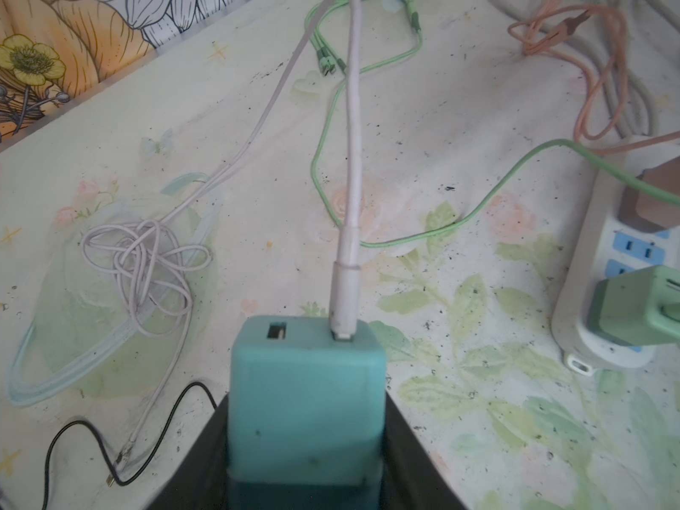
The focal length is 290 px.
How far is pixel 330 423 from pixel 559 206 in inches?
12.34

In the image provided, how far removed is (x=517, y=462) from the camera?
0.238 metres

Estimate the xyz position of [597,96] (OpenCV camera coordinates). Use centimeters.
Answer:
(26.4, -15.5, 32.9)

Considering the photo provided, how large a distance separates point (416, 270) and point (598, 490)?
188 mm

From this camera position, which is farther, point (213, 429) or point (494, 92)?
point (494, 92)

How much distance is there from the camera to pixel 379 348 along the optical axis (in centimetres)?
7.7

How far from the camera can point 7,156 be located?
0.313 meters

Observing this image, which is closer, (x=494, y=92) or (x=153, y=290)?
(x=153, y=290)

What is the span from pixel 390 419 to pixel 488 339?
0.212 metres

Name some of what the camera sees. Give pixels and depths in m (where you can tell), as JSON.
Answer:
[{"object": "teal charger plug", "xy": [307, 398], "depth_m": 0.071}, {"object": "tangled white cable", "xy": [145, 269]}, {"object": "black cable", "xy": [100, 443]}]

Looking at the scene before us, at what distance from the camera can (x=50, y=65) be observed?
32.0cm

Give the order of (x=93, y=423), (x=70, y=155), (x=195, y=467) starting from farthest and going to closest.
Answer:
(x=70, y=155) → (x=93, y=423) → (x=195, y=467)

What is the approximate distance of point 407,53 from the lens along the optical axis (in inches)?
13.66

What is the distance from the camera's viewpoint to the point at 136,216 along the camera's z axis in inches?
11.45

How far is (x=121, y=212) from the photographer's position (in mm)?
292

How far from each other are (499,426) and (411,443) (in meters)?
0.215

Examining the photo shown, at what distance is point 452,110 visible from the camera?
12.81 inches

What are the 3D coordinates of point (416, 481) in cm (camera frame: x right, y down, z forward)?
(1.5, 4.4, 6.4)
